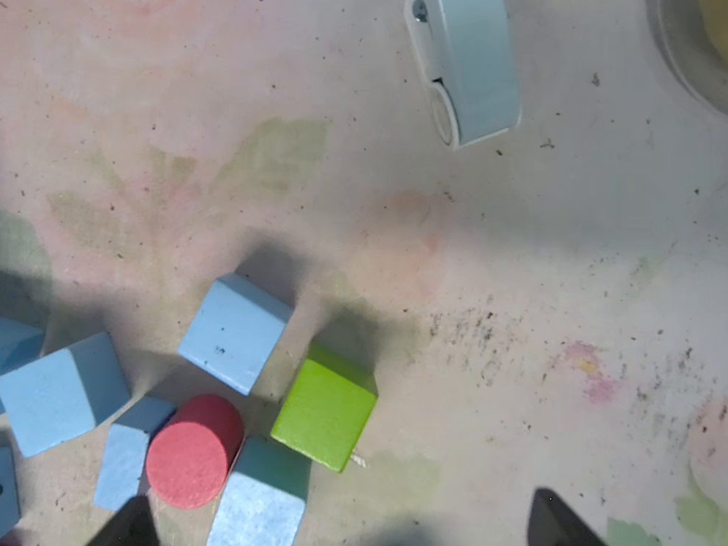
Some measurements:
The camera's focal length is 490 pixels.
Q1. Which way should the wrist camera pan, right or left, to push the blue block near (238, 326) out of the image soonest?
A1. right

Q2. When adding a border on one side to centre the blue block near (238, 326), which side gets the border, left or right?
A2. left

